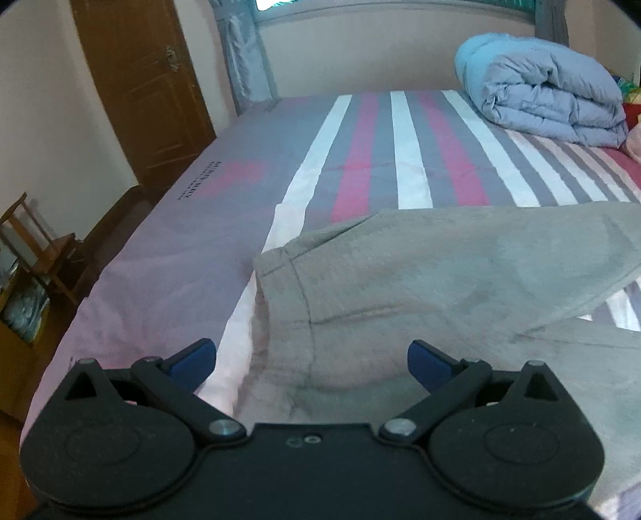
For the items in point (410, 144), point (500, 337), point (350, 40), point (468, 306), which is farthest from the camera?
point (350, 40)

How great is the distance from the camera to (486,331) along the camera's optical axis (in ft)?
0.860

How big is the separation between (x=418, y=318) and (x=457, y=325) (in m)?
0.043

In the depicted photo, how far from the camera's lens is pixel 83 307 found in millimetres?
413

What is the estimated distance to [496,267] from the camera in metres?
0.327

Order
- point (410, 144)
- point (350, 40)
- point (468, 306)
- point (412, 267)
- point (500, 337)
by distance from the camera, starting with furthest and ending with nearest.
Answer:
point (350, 40) → point (410, 144) → point (412, 267) → point (468, 306) → point (500, 337)

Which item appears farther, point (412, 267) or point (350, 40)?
point (350, 40)

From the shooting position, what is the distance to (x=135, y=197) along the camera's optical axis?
1.960 meters

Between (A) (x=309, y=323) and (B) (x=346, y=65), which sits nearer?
(A) (x=309, y=323)

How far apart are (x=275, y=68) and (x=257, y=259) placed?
1.418 m

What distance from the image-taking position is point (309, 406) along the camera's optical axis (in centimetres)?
25.6

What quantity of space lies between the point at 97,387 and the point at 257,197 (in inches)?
20.21

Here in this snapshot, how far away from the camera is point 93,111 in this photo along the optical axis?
1450 millimetres

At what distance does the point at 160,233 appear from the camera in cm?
53.1

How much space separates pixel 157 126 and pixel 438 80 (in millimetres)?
1720

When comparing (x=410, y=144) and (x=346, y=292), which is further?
(x=410, y=144)

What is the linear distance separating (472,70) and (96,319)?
1103 millimetres

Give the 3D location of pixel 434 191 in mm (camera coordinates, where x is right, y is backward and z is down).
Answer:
(204, -461, -138)

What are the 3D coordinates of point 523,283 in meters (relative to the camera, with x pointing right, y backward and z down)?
(0.255, -0.295, 0.013)

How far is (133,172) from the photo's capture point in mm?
1941

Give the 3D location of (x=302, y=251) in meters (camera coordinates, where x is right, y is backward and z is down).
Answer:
(-0.013, -0.378, -0.027)

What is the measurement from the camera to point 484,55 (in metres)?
0.565

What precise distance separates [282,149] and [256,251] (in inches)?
14.92
